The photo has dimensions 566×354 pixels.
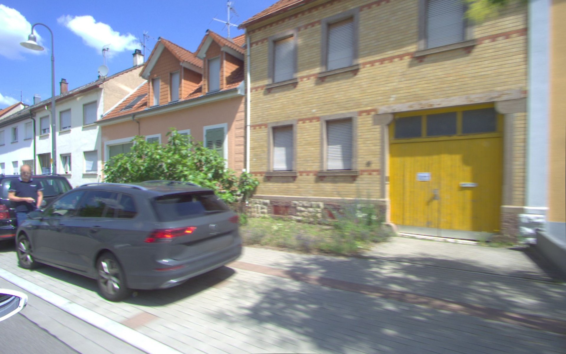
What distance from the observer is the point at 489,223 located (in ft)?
22.6

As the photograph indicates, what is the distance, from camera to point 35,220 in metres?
4.89

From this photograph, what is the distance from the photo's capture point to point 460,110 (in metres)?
7.23

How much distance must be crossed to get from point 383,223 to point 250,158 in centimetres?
525

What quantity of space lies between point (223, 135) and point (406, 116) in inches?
267

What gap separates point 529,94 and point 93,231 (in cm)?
863

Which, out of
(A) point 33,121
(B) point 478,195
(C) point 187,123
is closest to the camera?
(B) point 478,195

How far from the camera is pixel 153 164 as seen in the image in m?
8.96

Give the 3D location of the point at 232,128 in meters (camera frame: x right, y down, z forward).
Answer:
(-1.99, -2.01, 11.27)

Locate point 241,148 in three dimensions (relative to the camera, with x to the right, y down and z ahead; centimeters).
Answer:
(-159, -125, 1101)

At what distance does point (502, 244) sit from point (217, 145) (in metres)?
9.60

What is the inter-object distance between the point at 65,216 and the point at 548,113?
9.24 m

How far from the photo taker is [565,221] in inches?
238

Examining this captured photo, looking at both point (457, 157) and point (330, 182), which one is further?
point (330, 182)

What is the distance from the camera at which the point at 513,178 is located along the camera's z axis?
21.3ft

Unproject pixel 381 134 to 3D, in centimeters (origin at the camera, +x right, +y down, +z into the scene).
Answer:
(276, -128, 810)

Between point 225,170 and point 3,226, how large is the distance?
21.3 feet

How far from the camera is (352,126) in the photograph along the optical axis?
8682mm

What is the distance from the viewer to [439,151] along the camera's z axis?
7485 mm

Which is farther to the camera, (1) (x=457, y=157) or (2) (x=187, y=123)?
(2) (x=187, y=123)

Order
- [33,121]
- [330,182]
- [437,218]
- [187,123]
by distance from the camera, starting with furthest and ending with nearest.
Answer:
[33,121], [187,123], [330,182], [437,218]

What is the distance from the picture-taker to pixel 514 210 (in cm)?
644

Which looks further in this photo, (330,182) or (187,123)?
(187,123)
